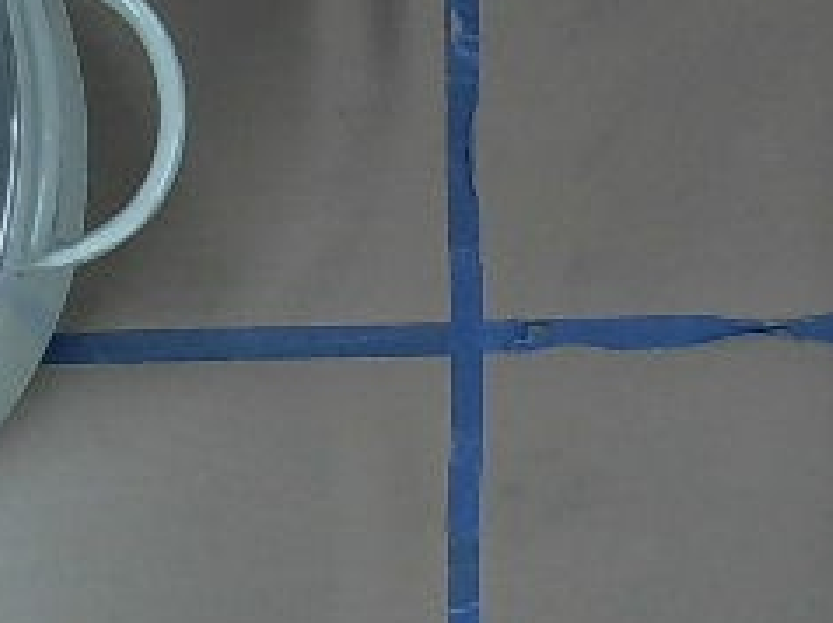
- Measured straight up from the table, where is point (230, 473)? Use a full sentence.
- Measured up from the table, point (230, 473) is at 0 millimetres.
